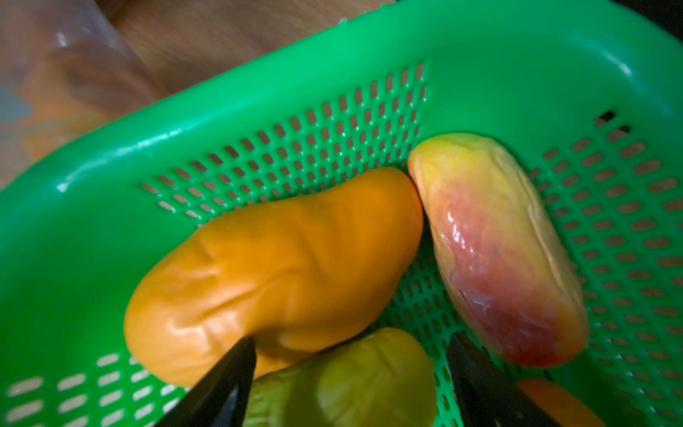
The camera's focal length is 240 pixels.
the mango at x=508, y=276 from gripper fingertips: 0.076 m
